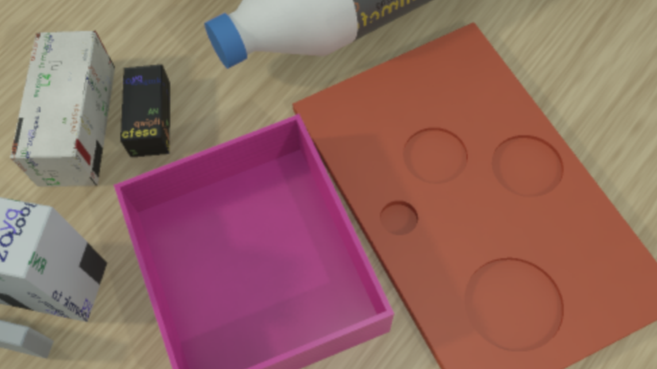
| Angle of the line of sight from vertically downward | 26° |
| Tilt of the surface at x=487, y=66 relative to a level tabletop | 0° |
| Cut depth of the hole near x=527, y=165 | 0.3 centimetres |
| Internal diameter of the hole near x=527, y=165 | 4.0 centimetres |
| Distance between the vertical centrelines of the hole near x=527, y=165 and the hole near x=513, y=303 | 8.3 centimetres |
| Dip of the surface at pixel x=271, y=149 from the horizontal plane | 90° |
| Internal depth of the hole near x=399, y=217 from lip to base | 0.6 centimetres |
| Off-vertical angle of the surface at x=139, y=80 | 90° |
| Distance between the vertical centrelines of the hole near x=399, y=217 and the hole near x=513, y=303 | 7.6 centimetres |
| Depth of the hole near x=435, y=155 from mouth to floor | 0.3 centimetres |
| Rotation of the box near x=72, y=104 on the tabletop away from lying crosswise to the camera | 90° |
